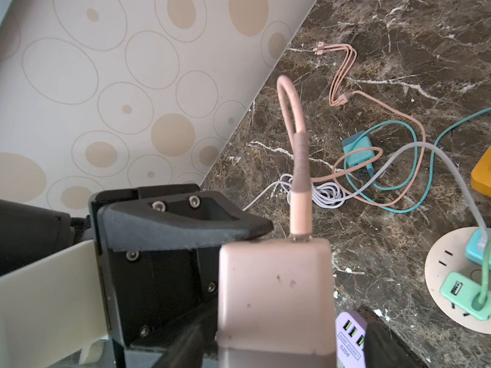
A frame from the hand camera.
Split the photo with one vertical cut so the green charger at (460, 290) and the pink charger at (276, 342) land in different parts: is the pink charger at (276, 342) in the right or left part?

left

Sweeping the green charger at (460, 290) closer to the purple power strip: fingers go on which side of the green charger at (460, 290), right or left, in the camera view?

right

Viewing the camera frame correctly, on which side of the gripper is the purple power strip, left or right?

right

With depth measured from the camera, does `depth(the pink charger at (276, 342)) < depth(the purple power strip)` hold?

yes

